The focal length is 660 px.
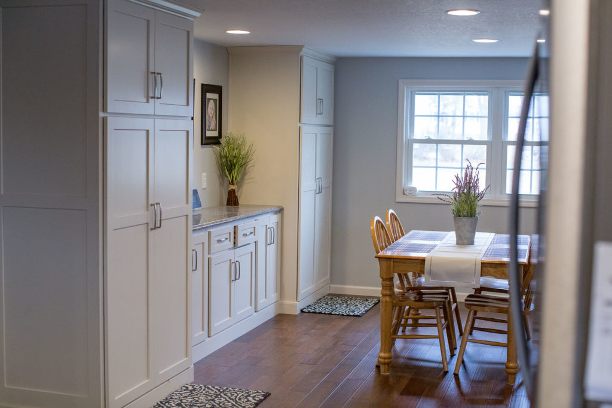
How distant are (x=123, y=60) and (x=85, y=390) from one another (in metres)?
1.60

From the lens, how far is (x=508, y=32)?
4.52m

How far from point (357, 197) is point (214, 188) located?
1609mm

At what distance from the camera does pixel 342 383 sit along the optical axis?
156 inches

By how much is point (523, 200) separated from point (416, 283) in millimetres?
3579

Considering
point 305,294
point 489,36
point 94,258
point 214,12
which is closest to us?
point 94,258

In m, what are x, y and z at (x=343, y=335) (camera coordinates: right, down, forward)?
(0.28, 1.00, 5.03)

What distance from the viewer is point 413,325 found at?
4598mm

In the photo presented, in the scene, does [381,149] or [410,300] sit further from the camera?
[381,149]

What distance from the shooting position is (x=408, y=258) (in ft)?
13.2

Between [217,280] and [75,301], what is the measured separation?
4.85 ft

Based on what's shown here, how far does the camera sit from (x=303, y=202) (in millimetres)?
5680

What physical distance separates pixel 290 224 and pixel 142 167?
239 cm

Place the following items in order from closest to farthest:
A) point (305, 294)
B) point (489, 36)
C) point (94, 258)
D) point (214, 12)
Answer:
point (94, 258) → point (214, 12) → point (489, 36) → point (305, 294)

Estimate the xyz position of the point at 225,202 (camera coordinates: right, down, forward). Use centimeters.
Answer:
(-69, -1, 562)

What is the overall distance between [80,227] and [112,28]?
939 mm

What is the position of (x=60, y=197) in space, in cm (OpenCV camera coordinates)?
(-115, -3, 311)

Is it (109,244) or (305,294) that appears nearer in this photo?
(109,244)

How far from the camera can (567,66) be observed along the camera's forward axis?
0.82 m

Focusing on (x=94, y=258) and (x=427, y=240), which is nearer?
(x=94, y=258)

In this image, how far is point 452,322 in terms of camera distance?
4.54 meters

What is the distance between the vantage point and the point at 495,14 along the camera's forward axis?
386 cm

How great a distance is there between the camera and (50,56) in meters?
3.07
